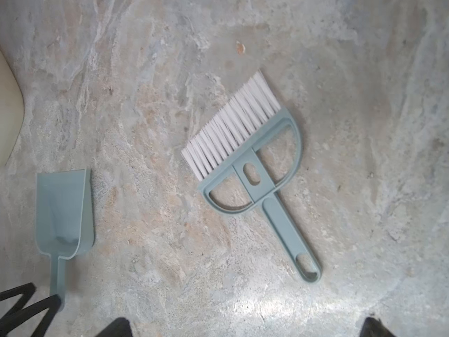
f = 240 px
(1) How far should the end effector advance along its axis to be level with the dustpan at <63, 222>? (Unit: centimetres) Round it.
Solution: 25 centimetres
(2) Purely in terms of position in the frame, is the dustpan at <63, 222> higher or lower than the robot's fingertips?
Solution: higher
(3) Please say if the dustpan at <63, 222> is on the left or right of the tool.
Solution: left
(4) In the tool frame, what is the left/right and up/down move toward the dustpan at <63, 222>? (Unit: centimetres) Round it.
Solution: left: 27 centimetres, down: 11 centimetres
